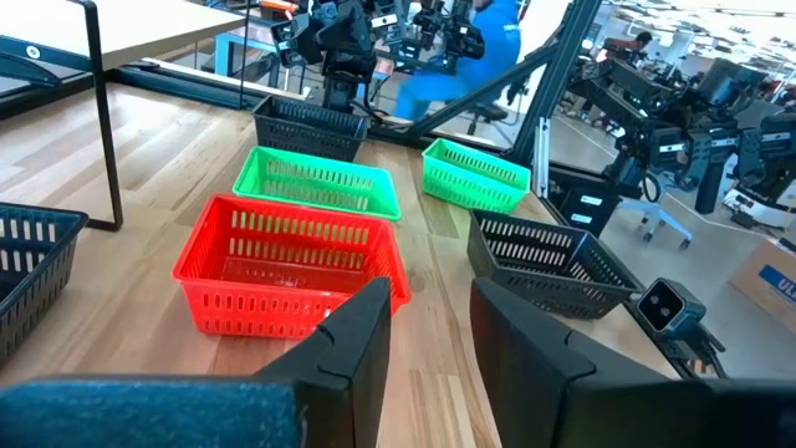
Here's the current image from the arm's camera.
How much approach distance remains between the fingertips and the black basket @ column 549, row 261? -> 34.9 cm
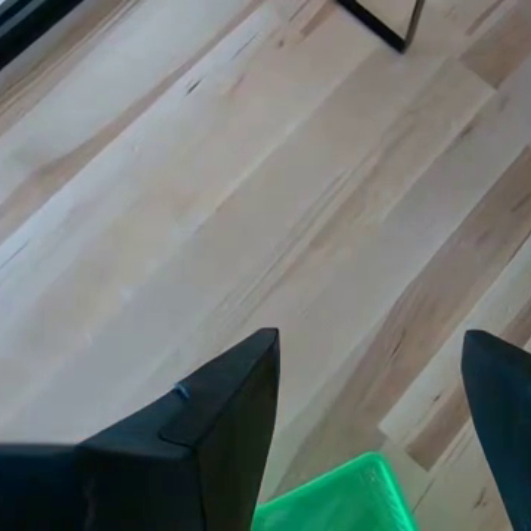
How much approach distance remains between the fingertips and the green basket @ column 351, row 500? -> 13.9 cm
